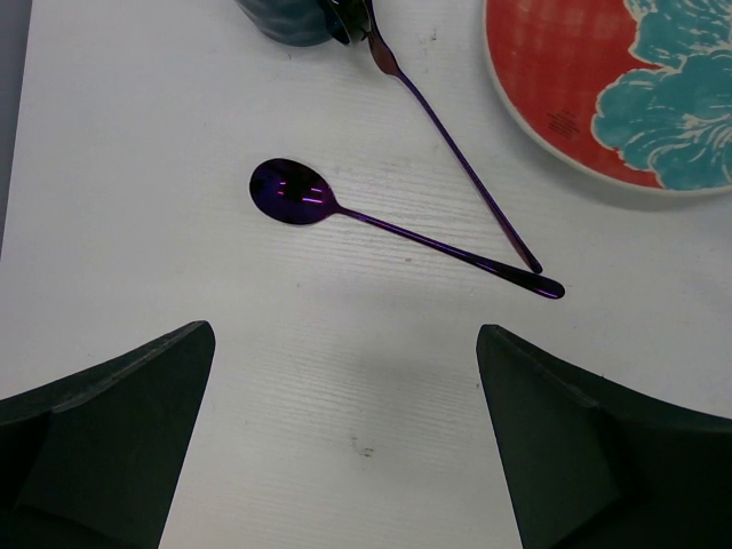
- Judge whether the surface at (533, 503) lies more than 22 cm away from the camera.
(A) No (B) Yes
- A
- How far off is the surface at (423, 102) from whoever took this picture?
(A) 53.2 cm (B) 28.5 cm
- B
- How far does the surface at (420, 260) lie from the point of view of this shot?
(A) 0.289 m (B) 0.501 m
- A
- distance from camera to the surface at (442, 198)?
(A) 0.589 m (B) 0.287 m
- B
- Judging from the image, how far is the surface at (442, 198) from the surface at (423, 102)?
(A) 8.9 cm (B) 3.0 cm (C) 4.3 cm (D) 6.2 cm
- D
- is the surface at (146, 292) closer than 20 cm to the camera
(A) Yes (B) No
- B
